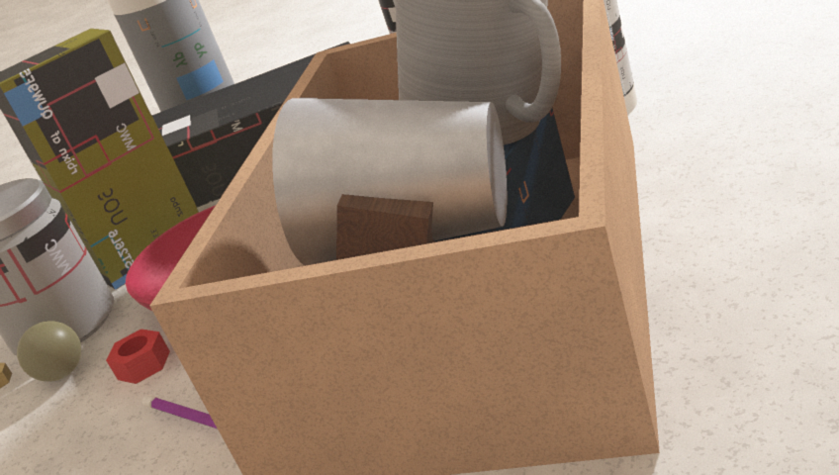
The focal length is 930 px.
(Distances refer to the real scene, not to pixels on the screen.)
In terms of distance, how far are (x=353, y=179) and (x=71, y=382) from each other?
0.958ft

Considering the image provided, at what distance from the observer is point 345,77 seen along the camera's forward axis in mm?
653

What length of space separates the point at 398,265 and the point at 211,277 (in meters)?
0.113

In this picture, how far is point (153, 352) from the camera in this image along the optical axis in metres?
0.586

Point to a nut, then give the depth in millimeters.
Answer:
(138,356), 581 millimeters

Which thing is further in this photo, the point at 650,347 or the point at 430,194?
the point at 650,347

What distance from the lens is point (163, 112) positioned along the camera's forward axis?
852 mm

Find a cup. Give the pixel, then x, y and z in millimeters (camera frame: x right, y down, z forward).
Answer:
(386, 165), at (-16, -34, 437)

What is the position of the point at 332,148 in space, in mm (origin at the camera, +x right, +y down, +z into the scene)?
(-41, -42, 441)

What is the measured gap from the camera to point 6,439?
0.578 metres

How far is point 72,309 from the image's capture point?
0.641 meters

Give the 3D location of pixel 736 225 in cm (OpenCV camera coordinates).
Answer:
(18.3, -0.7, 53.6)

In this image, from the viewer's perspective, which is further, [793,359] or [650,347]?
[650,347]

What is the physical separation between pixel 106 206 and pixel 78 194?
23mm

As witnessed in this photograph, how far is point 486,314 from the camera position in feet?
1.253

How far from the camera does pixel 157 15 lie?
0.826 m

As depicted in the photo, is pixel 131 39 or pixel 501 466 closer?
pixel 501 466

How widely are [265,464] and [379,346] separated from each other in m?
0.100

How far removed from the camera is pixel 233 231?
0.472 metres
